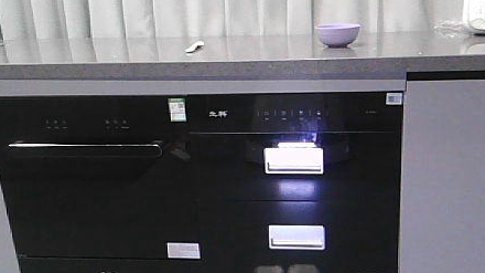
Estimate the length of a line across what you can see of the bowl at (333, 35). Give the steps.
Physical span ~ 11.3 cm
Endpoints: (318, 35), (357, 35)
Span in pixels = 357 - 318 = 39 px
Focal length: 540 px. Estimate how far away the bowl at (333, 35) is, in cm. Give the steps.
Distance from the camera = focal length * physical span / span in pixels = 540 * 11.3 / 39 = 156.5 cm
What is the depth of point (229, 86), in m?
1.44
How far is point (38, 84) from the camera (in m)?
1.50
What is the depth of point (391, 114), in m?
1.42
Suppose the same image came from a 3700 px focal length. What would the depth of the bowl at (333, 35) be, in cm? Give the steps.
Distance from the camera = focal length * physical span / span in pixels = 3700 * 11.3 / 39 = 1072.1 cm
